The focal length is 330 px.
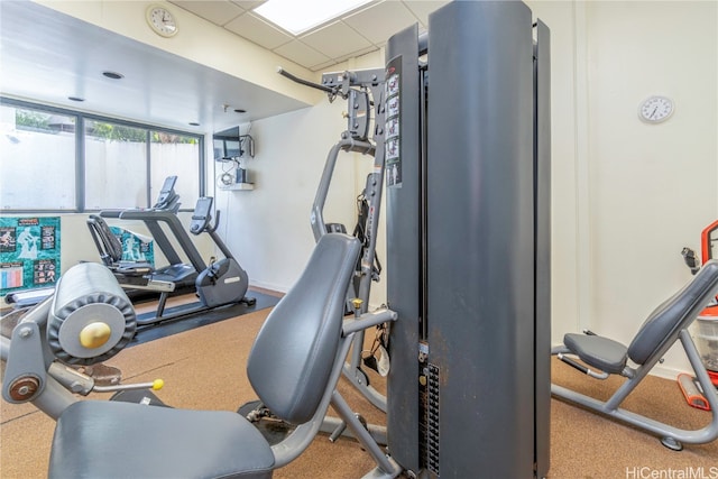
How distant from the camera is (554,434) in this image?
1.68 meters

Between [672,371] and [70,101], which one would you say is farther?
[70,101]

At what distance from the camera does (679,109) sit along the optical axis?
83.3 inches

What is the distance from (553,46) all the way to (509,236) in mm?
2292

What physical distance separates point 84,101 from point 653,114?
578 cm

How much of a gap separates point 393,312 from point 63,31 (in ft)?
10.7

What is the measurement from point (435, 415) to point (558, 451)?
0.85 m

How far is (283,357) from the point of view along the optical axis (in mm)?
857

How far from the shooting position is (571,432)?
1694mm

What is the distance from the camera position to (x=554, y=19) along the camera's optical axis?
2500mm

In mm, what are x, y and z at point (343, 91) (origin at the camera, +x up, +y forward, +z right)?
(886, 1978, -91)

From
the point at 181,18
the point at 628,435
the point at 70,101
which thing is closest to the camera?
the point at 628,435

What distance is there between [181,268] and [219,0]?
2.90 metres

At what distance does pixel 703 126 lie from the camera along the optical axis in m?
2.05

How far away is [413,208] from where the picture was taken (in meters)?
1.23

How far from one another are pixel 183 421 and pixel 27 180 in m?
4.96

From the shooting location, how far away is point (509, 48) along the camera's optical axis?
103 centimetres

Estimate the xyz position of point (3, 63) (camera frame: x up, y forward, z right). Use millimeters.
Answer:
(1661, 3115, -3348)

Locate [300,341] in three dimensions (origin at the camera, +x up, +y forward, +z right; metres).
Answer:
(-0.26, 0.84, -0.15)

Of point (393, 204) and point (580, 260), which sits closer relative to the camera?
point (393, 204)

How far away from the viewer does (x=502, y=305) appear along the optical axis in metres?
1.05

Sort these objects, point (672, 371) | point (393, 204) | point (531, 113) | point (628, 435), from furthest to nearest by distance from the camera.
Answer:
point (672, 371) > point (628, 435) > point (393, 204) > point (531, 113)

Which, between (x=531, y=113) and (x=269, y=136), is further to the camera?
(x=269, y=136)
